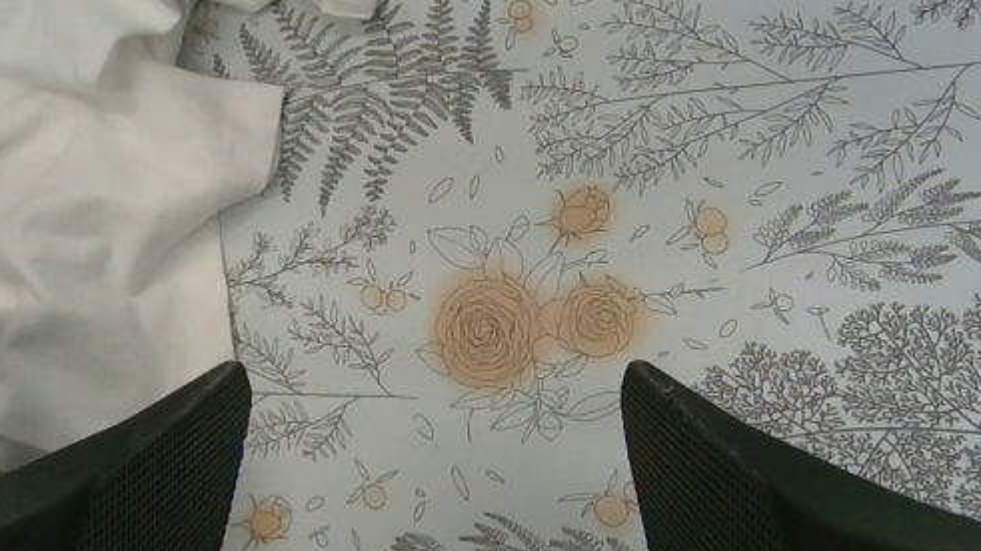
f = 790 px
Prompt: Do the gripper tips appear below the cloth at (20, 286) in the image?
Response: yes

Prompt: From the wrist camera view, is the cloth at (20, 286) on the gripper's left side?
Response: yes

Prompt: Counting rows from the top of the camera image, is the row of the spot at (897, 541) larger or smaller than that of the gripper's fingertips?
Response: larger

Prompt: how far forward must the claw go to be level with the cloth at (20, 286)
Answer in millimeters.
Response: 115 mm

